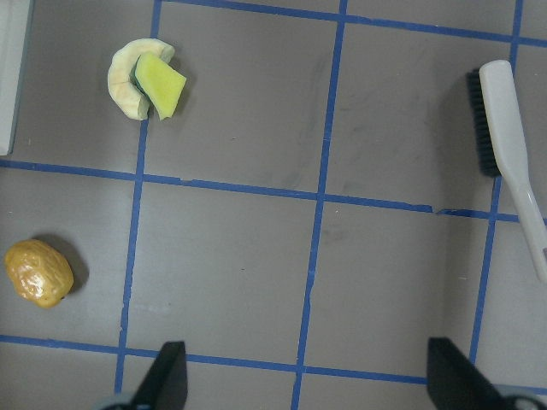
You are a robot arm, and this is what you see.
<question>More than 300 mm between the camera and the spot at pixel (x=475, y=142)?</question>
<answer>Yes</answer>
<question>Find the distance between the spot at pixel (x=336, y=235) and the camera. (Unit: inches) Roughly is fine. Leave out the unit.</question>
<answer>21</answer>
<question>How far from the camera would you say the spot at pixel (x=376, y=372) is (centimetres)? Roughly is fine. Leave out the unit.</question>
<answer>55</answer>
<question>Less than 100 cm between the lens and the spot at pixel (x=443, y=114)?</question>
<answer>Yes</answer>
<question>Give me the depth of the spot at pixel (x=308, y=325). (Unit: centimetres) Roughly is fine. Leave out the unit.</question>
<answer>54</answer>
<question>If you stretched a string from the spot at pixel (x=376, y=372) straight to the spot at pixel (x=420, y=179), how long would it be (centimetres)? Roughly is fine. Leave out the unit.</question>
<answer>27</answer>
